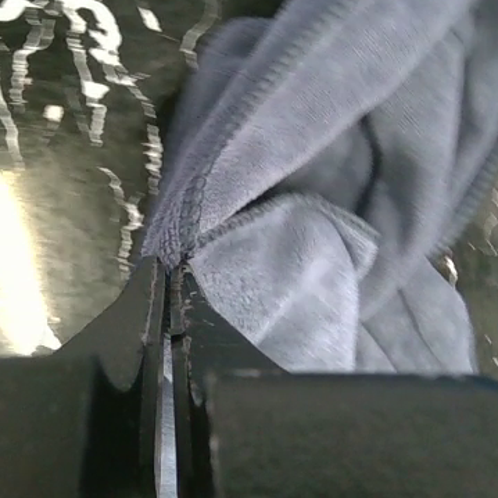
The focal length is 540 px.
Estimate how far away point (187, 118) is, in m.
0.240
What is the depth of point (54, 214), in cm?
24.8
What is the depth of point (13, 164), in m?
0.243
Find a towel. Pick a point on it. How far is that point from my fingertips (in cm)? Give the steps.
Where the fingertips would meet: at (169, 276), depth ≈ 14.9 cm
Towel: at (348, 174), depth ≈ 23.1 cm
Forward = object depth - fingertip depth = 23.1 - 14.9 = 8.2 cm
Right of the fingertips ≈ 7.5 cm
Down from the fingertips ≈ -3.3 cm
Total distance = √(forward² + right² + down²) = √(8.2² + 7.5² + (-3.3)²) = 11.6 cm
